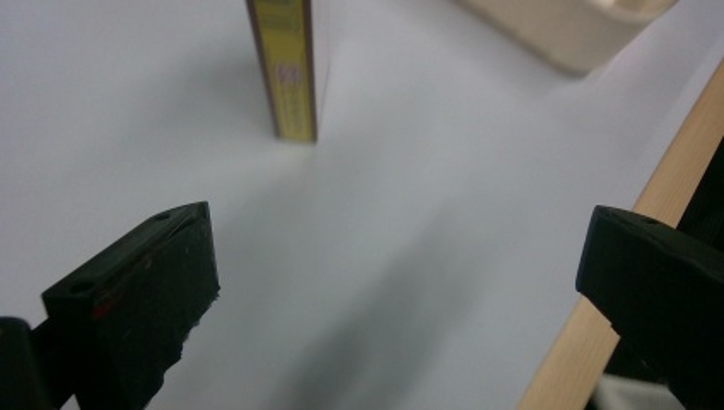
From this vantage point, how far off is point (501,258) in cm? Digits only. 19.0
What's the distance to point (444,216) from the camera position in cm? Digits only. 19.7
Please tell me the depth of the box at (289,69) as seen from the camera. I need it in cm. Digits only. 16.0
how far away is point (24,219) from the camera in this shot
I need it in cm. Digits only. 17.4
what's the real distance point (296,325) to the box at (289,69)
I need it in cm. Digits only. 11.4
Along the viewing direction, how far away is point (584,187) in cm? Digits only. 21.2
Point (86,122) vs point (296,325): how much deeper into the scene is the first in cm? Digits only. 2.9
